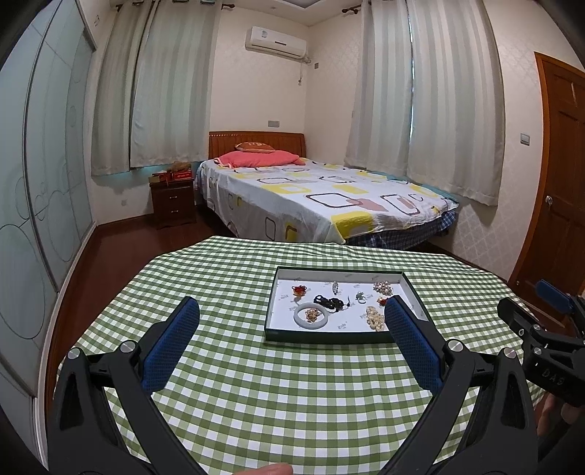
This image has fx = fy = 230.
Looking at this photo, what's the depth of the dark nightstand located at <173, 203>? I'd say 2.03 metres.
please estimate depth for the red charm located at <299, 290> About 0.49 metres from the camera.
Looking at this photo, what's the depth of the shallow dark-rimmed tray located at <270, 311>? Approximately 0.43 metres.
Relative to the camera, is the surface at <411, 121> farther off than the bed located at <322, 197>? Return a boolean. true
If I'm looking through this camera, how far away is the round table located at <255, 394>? About 0.27 metres from the camera.
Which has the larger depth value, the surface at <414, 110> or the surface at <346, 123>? The surface at <346, 123>, by depth.
